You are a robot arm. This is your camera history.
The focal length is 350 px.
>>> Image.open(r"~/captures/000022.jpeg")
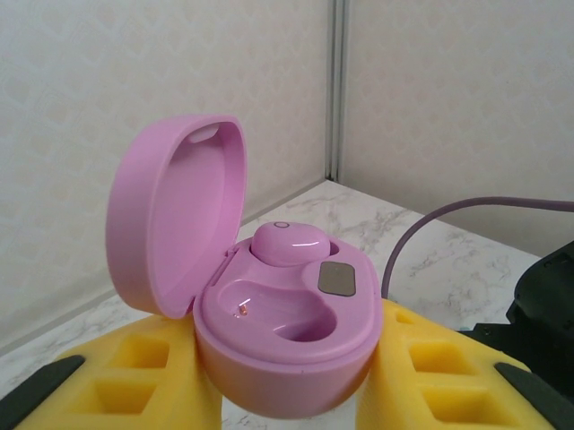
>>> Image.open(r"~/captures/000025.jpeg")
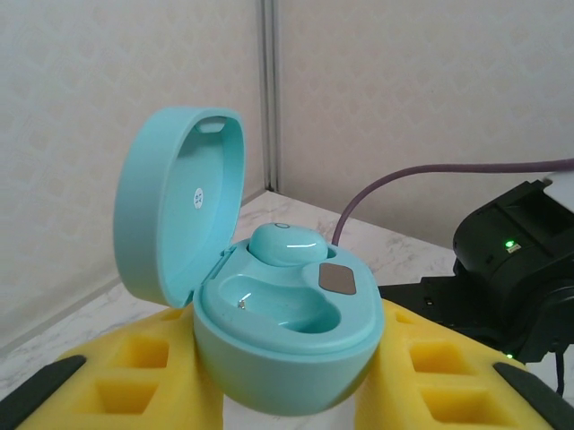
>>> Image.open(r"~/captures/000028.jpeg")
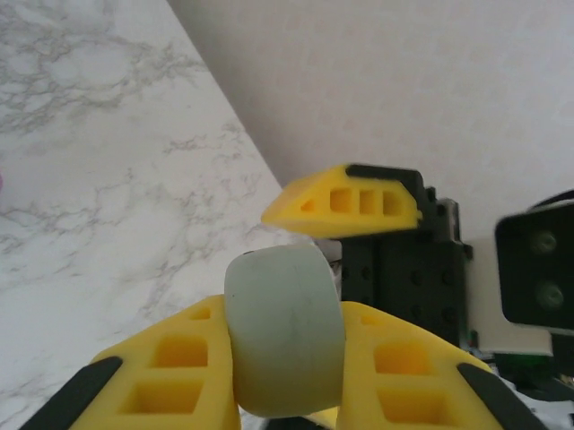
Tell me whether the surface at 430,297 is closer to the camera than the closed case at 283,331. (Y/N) N
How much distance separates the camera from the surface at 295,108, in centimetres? 66.0
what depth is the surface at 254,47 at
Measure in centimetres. 63.9
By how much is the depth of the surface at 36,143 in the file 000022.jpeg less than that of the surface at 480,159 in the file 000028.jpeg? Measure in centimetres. 11.3
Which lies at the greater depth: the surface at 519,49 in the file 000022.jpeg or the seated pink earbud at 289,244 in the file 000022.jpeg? surface at 519,49 in the file 000022.jpeg
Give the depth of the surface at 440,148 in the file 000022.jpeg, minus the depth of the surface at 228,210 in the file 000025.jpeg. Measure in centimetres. 64.6
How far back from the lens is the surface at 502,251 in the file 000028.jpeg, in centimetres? 13.5
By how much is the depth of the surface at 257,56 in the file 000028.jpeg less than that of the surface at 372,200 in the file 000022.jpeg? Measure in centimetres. 17.8
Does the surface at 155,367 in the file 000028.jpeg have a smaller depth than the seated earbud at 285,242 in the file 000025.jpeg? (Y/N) Y
